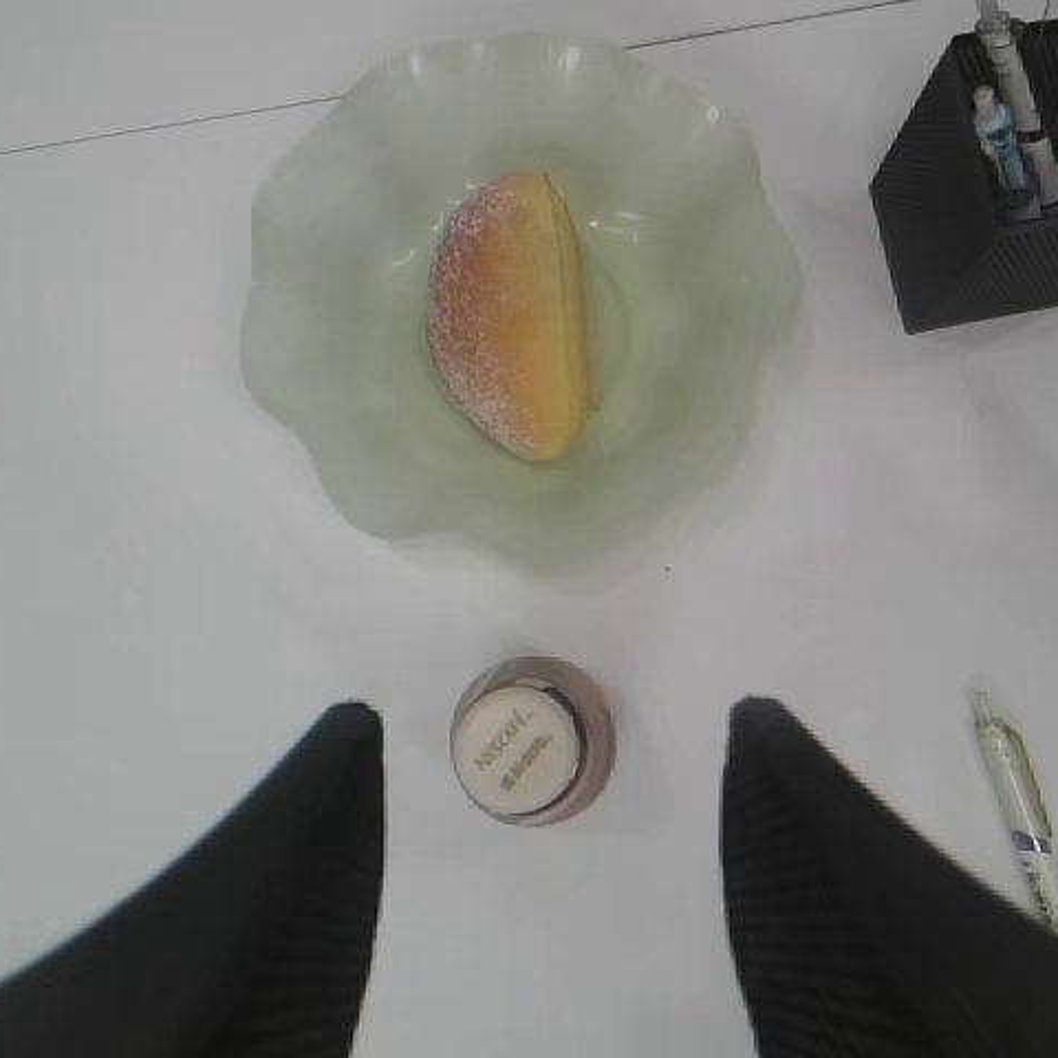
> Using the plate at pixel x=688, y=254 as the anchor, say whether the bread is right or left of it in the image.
Left
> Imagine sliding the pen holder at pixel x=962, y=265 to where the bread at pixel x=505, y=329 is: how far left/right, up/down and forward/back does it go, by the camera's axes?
Left 6.6 inches, then down 0.8 inches, then forward 0.5 inches
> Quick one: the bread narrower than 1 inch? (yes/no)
No
